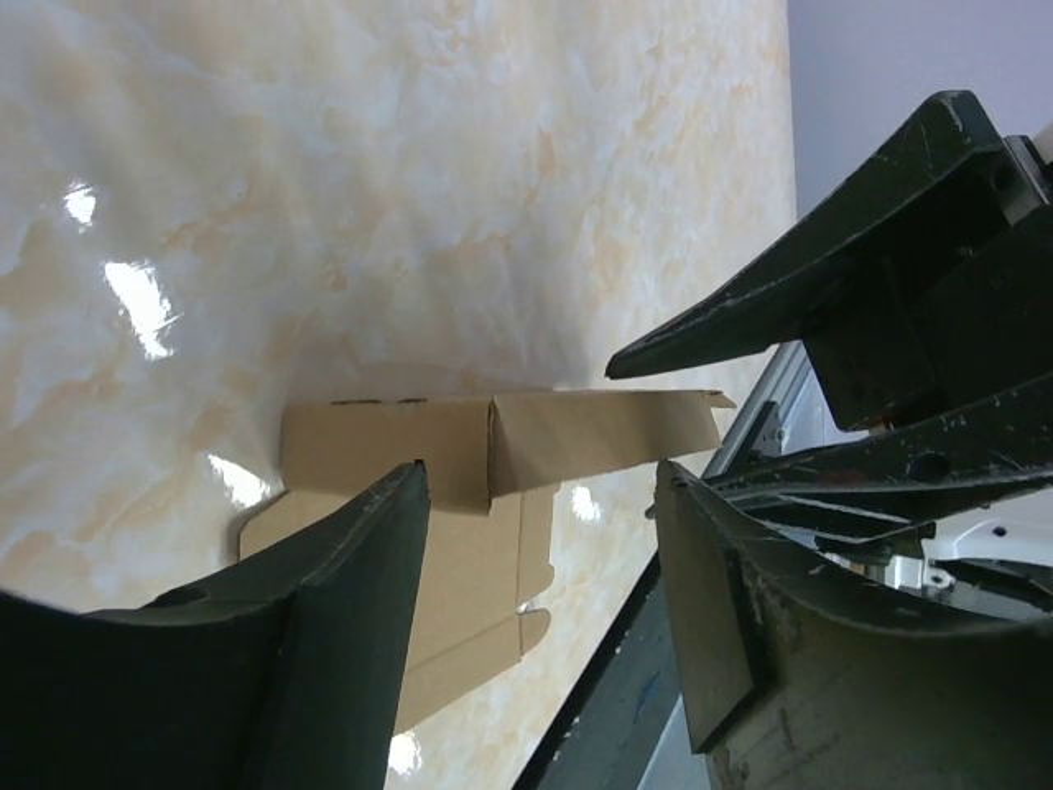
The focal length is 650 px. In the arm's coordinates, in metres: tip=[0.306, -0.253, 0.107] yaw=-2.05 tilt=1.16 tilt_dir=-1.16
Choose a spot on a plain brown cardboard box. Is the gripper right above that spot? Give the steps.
Plain brown cardboard box: at (499, 453)
Spot straight below the gripper: (523, 476)
Error right in the picture ≈ -0.004 m
Error up in the picture ≈ 0.006 m
Picture right, in the arm's axes = (cos(yaw), sin(yaw)) = (cos(-2.05), sin(-2.05)) = (-0.461, -0.887)
Picture up, in the arm's axes = (-sin(yaw), cos(yaw)) = (0.887, -0.461)
Move = error right * picture right + error up * picture up = -0.004 * (-0.461, -0.887) + 0.006 * (0.887, -0.461) = (0.007, 0.001) m
Target = tip + move = (0.306, -0.253) + (0.007, 0.001) = (0.313, -0.252) m
Length of the move = sqrt(0.007^2 + 0.001^2) = 0.007 m
Lined up (within 0.02 m)? 0.007 < 0.02, so yes
